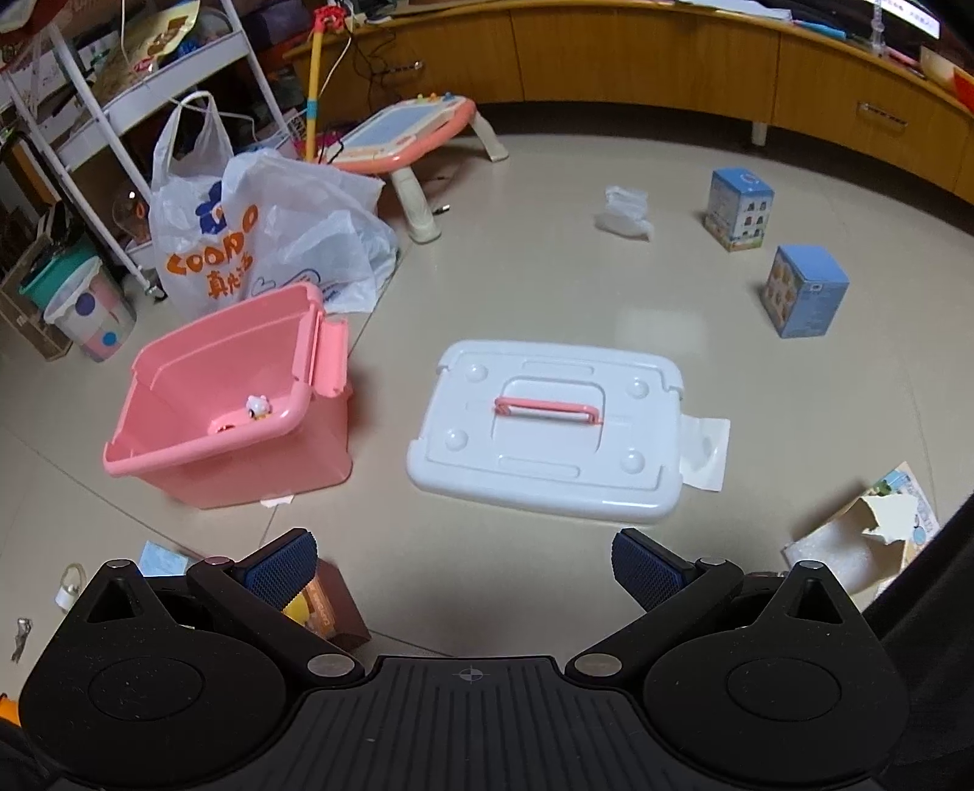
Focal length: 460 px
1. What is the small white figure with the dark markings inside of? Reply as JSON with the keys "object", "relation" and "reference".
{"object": "small white figure", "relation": "in", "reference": "pink plastic bin"}
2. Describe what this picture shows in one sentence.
A black two-jawed gripper faces a tiled floor scattered with household items, including a plastic bin, its lid, small boxes and a shopping bag, with wooden cabinets behind.
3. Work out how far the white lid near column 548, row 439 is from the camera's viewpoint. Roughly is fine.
46 cm
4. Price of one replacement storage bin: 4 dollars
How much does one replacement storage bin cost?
4 dollars
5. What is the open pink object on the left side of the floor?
It is a plastic storage bin.
